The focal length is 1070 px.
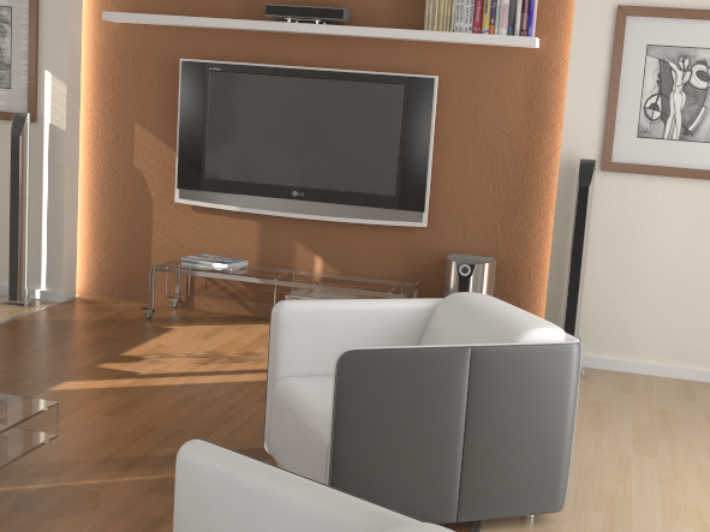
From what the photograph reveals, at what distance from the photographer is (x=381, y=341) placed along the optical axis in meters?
4.12

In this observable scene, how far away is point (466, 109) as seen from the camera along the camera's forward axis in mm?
6185

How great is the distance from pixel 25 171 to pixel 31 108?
0.40 m

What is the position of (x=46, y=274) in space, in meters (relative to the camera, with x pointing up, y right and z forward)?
(-0.05, -1.94, 6.76)

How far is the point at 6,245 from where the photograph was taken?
6.80m

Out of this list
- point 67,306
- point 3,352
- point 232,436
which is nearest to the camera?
point 232,436

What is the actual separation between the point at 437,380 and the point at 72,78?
13.2 feet

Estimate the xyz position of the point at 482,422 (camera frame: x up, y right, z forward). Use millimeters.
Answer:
(-517, 422, 3517)

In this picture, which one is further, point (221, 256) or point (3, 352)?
point (221, 256)

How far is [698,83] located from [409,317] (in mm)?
2463

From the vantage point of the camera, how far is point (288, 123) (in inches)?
251

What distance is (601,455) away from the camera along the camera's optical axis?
4.47 m

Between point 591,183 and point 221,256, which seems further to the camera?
point 221,256

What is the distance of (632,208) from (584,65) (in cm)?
82

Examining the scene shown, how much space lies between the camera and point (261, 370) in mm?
5465

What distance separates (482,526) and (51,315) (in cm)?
357

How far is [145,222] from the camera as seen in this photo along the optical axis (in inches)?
268

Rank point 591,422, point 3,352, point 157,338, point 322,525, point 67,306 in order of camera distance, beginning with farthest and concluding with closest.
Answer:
1. point 67,306
2. point 157,338
3. point 3,352
4. point 591,422
5. point 322,525

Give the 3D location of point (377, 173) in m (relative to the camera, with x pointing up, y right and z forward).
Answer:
(0.55, 0.14, 6.28)

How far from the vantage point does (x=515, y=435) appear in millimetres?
3570

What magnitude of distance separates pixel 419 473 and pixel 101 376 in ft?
7.34

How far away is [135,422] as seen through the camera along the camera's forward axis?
454 cm

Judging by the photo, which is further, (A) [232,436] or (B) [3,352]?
(B) [3,352]
